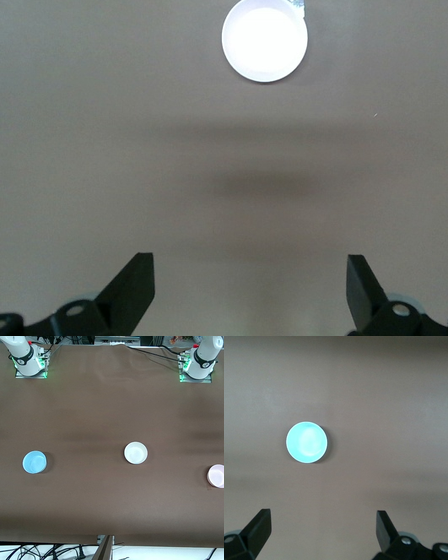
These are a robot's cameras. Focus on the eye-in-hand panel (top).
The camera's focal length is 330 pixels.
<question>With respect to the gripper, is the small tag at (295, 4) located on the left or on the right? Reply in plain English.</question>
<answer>Confirmed: right.</answer>
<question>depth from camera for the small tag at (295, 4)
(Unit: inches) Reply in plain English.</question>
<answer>Around 18.8 inches.</answer>
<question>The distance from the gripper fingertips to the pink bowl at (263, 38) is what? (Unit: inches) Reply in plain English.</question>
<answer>15.1 inches.</answer>
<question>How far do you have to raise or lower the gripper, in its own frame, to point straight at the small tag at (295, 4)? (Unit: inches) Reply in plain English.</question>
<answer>Move 9.0 inches up.</answer>
